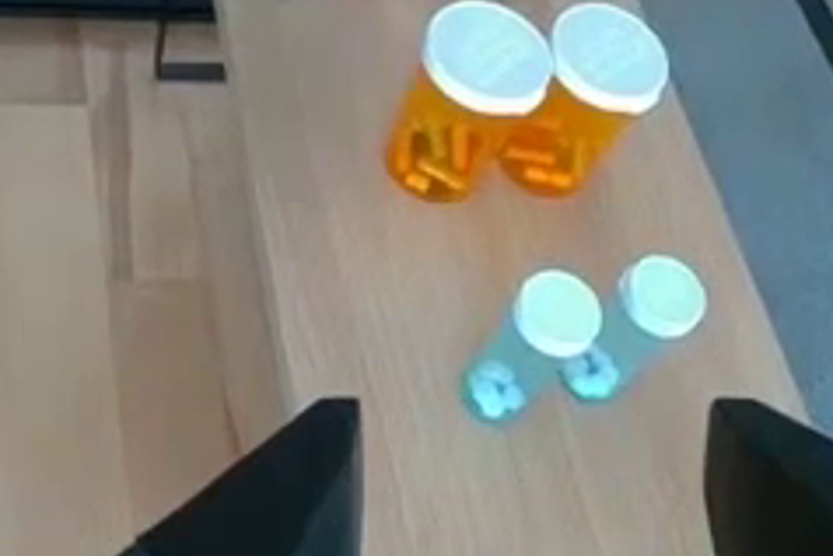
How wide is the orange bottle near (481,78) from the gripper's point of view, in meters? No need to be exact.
0.04 m
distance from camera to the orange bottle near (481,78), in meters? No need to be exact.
0.39 m
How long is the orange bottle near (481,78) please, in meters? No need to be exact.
0.08 m
